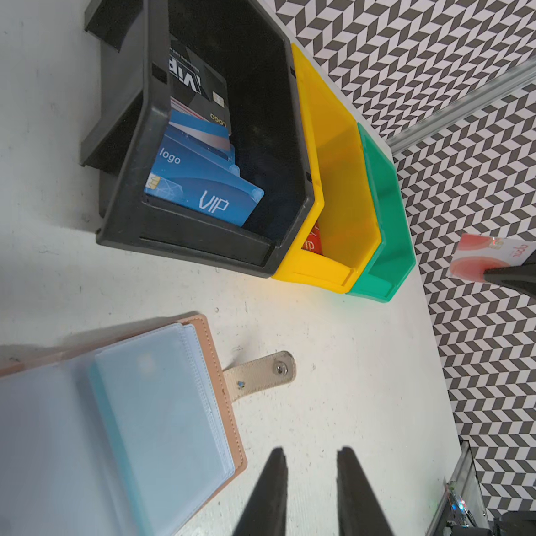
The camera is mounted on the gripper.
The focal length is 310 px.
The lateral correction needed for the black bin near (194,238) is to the left.
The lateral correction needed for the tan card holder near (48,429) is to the left.
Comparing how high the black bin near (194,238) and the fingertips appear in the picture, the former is higher.
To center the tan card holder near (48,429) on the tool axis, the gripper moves 11.1 cm left and 2.9 cm down.
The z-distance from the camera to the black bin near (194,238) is 18.4 cm.
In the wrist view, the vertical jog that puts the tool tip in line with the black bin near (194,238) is 2.6 cm up.
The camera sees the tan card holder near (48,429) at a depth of 13.6 cm.
